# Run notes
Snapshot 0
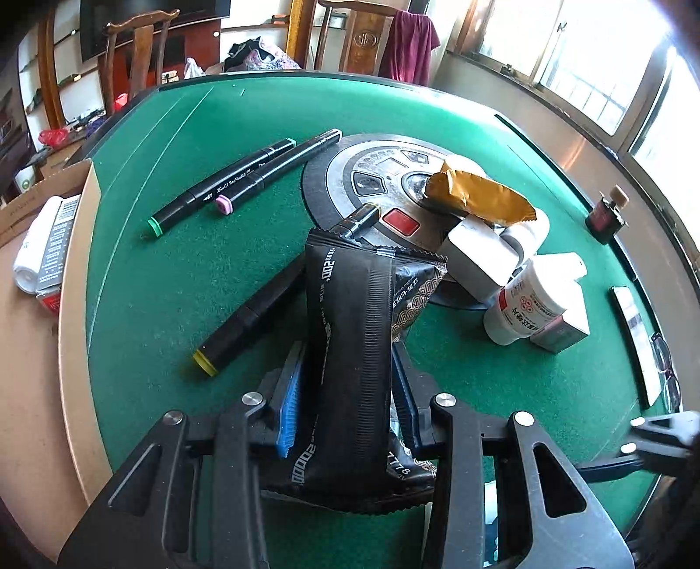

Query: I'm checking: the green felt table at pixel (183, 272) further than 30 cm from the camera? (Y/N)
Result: N
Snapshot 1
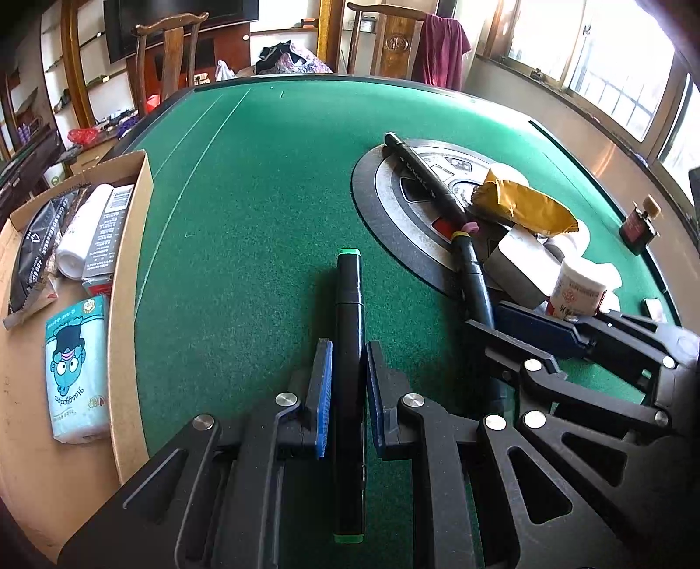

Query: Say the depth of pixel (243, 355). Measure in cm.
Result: 12.4 cm
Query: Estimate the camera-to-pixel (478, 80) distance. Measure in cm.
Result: 132.1 cm
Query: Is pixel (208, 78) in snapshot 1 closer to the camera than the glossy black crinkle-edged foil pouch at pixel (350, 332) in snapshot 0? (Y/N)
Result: N
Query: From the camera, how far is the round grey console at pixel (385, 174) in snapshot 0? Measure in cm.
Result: 22.4 cm
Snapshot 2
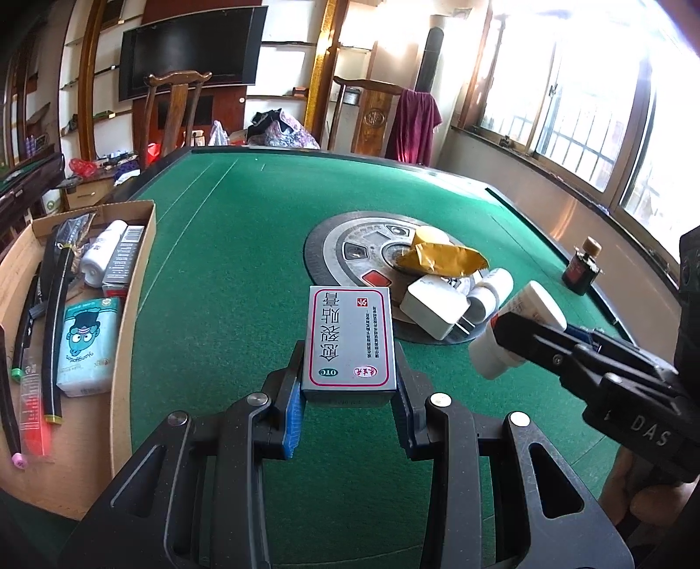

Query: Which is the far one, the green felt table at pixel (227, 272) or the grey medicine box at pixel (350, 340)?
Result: the green felt table
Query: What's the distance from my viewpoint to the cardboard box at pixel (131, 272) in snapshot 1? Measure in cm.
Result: 12.6 cm
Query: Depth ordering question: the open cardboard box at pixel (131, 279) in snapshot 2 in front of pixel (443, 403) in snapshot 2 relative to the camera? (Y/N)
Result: N
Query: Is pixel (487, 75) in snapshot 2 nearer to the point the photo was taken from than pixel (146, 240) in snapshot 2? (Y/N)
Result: N
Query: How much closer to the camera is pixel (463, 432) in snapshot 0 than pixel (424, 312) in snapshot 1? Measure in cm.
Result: 8.6 cm
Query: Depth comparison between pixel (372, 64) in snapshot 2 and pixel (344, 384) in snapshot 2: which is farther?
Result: pixel (372, 64) in snapshot 2
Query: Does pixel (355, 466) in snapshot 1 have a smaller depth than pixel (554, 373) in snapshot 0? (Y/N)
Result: Y
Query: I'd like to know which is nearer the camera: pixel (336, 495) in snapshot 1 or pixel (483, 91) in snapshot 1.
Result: pixel (336, 495) in snapshot 1
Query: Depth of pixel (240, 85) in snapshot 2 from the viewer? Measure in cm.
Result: 148.1 cm
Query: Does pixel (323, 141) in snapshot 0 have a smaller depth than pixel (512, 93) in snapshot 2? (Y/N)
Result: Y
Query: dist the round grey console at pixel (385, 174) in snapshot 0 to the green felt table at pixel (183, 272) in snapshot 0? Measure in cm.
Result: 18.1 cm
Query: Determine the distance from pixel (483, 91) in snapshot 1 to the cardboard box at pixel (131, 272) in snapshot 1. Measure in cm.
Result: 209.5 cm
